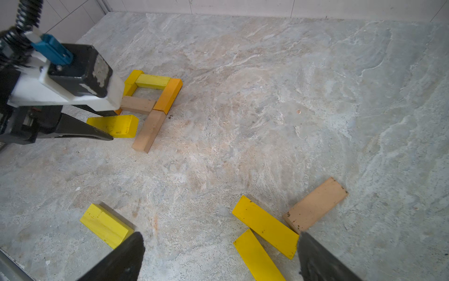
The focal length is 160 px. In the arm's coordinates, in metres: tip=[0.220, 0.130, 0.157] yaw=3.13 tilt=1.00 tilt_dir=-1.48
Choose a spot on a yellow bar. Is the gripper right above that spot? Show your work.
Yellow bar: pixel (261, 265)
Going straight down, the gripper lands at: (233, 244)
Gap right in the picture ≈ 0.034 m
Gap up in the picture ≈ -0.023 m
Picture right, in the arm's axes = (cos(yaw), sin(yaw)) = (cos(3.13), sin(3.13)) = (-1.000, 0.012)
Picture up, in the arm's axes = (-sin(yaw), cos(yaw)) = (-0.012, -1.000)
Move = gap right * picture right + gap up * picture up = 0.034 * (-1.000, 0.012) + (-0.023) * (-0.012, -1.000) = (-0.034, 0.023) m
New position = tip + move = (0.220, 0.130) + (-0.034, 0.023) = (0.186, 0.153) m
Distance to move = sqrt((-0.034)^2 + 0.023^2) = 0.041 m
Lined up (within 0.02 m)? 0.041 >= 0.02, so no
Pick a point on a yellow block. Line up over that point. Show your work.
Yellow block: pixel (259, 220)
Going straight down, the gripper lands at: (233, 244)
Gap right in the picture ≈ 0.038 m
Gap up in the picture ≈ 0.026 m
Picture right, in the arm's axes = (cos(yaw), sin(yaw)) = (cos(3.13), sin(3.13)) = (-1.000, 0.012)
Picture up, in the arm's axes = (-sin(yaw), cos(yaw)) = (-0.012, -1.000)
Move = gap right * picture right + gap up * picture up = 0.038 * (-1.000, 0.012) + 0.026 * (-0.012, -1.000) = (-0.038, -0.026) m
New position = tip + move = (0.220, 0.130) + (-0.038, -0.026) = (0.182, 0.104) m
Distance to move = sqrt((-0.038)^2 + (-0.026)^2) = 0.046 m
Lined up before the move (within 0.02 m)? 0.046 >= 0.02, so no
